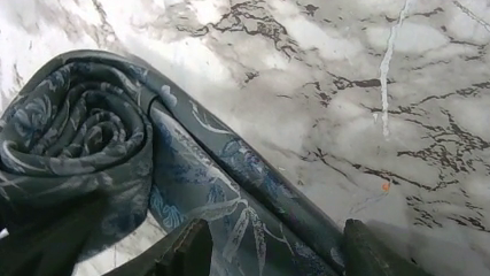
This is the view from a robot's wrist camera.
Prompt: For alignment with the roll @ (72, 139), is a left correction of the hand required?
Response: yes

Prompt: Would the gripper still be short of the roll @ (72, 139) after advancing 3.5 centimeters in the direction it points?
Response: yes

